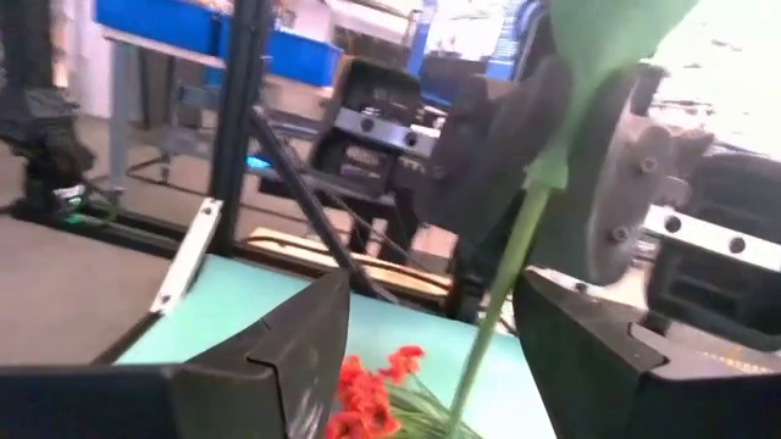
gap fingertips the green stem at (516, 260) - 2.4 centimeters.
